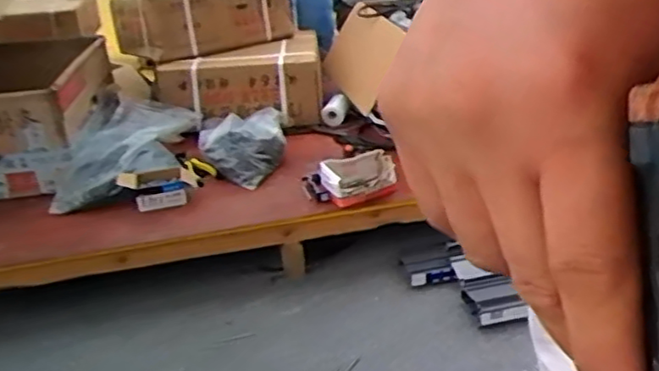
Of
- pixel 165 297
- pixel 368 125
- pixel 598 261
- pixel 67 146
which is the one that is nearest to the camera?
pixel 598 261

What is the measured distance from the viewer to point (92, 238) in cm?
146.3

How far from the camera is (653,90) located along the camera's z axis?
13.8 centimetres

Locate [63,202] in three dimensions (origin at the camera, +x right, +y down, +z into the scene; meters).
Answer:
(-0.593, 0.037, 1.503)

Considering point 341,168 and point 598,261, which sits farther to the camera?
point 341,168

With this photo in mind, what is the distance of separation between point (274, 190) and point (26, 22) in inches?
55.02

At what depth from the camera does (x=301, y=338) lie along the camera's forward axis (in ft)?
4.431

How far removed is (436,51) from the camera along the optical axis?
0.589 ft

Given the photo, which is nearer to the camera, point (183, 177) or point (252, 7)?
point (183, 177)

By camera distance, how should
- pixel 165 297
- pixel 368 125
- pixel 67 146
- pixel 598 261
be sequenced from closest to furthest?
pixel 598 261, pixel 165 297, pixel 67 146, pixel 368 125

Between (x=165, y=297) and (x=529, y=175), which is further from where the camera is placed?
(x=165, y=297)

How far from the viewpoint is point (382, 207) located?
152.3 centimetres

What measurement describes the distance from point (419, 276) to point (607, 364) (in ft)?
4.469

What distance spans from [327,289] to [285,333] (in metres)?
0.173

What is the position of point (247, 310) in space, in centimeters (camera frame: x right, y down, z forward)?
(-17.4, 26.7, 143.1)

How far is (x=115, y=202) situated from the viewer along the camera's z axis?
1.512 meters

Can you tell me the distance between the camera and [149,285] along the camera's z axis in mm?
1427

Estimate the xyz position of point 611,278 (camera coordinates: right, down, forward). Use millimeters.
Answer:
(65, 22, 152)

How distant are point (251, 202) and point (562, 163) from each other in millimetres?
1438

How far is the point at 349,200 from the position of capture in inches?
59.71

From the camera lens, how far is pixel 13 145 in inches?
59.89

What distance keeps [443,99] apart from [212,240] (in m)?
1.324

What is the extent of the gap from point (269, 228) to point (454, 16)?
51.87 inches
